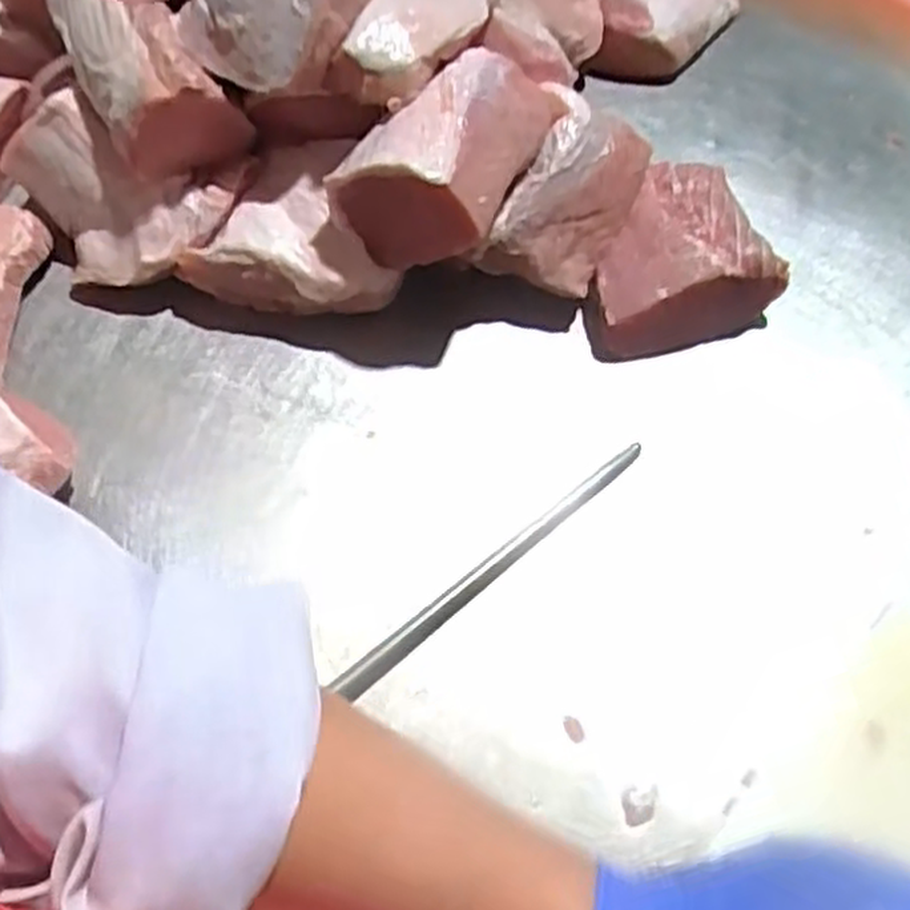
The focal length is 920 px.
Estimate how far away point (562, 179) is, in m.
0.675
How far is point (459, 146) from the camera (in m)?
0.634
